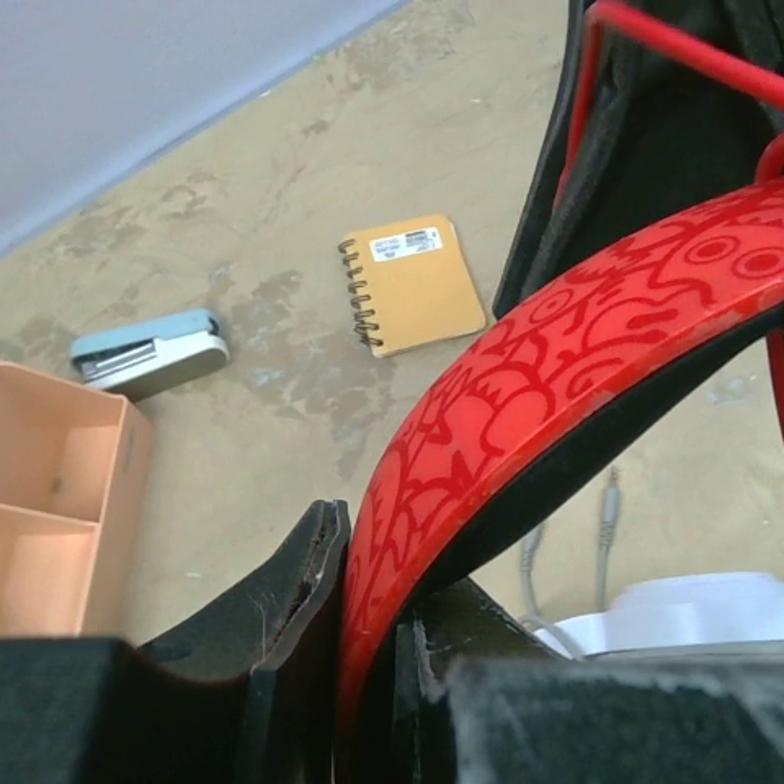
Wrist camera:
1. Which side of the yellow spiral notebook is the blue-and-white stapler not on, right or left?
right
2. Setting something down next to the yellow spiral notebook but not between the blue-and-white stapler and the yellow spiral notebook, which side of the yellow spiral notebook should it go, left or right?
right
